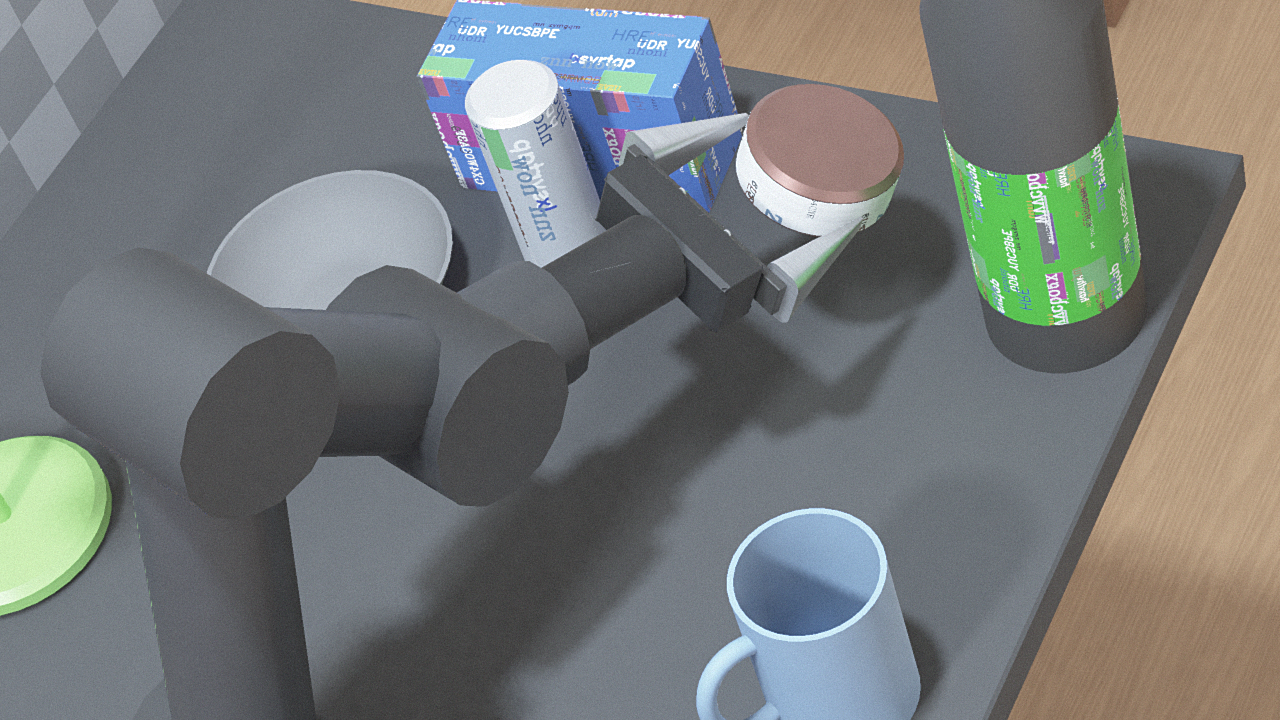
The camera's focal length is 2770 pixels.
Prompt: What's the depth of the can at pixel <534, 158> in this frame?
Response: Around 1.53 m

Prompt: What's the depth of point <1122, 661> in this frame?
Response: Around 2.42 m

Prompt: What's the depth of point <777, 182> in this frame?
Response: Around 1.43 m

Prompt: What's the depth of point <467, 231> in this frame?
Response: Around 1.65 m

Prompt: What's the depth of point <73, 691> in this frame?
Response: Around 1.50 m

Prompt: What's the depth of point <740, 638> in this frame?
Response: Around 1.31 m

